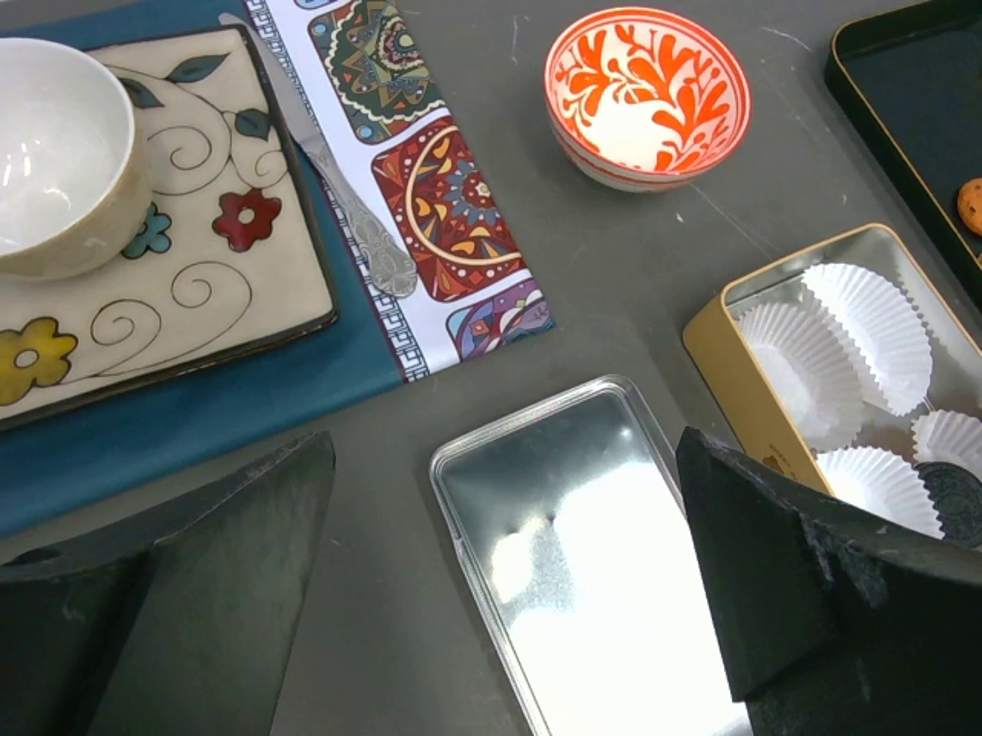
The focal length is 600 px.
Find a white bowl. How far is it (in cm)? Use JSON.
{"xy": [54, 154], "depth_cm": 31.3}
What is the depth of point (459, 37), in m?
0.397
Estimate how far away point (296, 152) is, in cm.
35.8
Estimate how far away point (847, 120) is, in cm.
40.2
